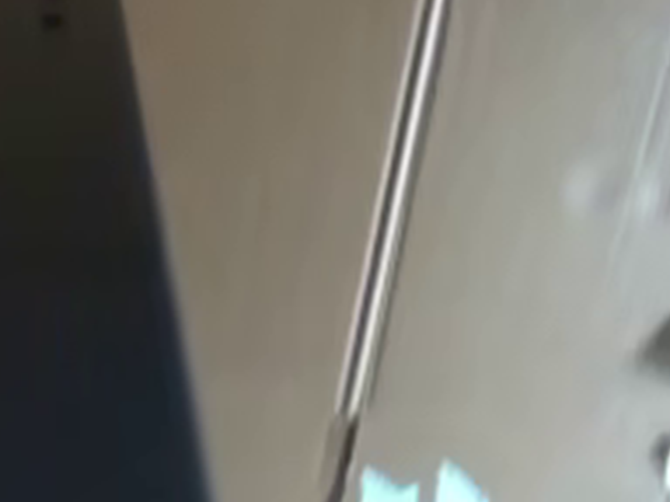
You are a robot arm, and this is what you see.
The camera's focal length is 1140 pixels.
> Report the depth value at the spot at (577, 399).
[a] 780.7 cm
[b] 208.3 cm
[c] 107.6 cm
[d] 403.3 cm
c
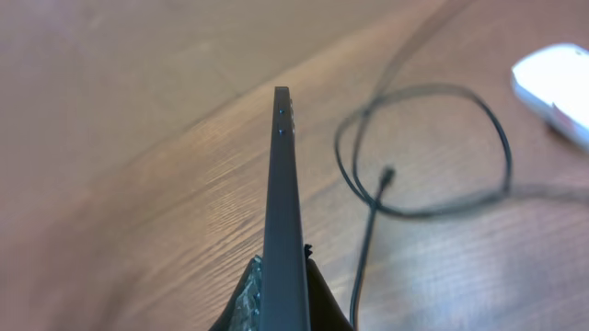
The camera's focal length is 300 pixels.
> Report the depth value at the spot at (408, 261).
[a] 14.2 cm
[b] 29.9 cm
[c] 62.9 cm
b
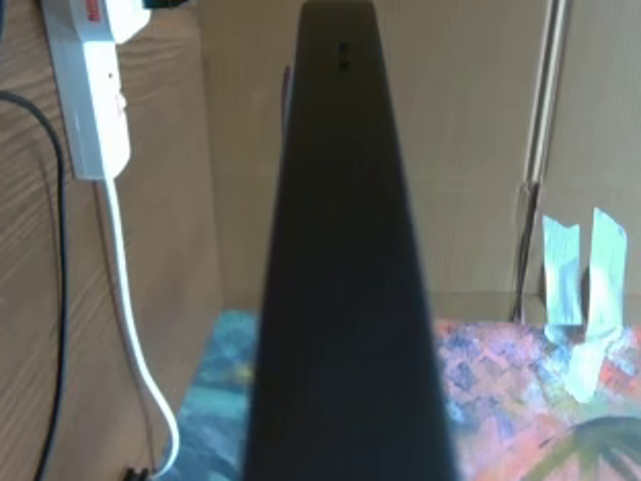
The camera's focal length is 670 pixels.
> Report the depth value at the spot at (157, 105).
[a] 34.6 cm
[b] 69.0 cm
b
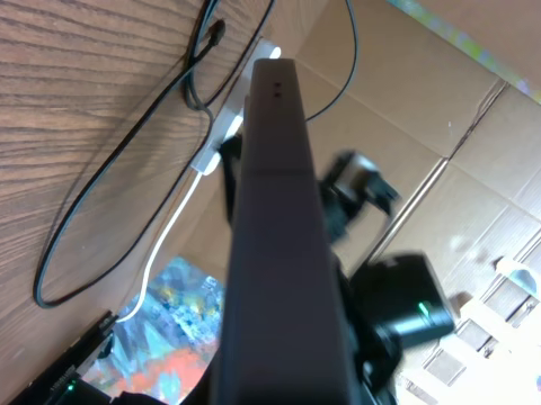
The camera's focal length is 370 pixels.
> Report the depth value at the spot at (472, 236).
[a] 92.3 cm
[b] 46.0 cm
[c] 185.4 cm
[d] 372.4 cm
a
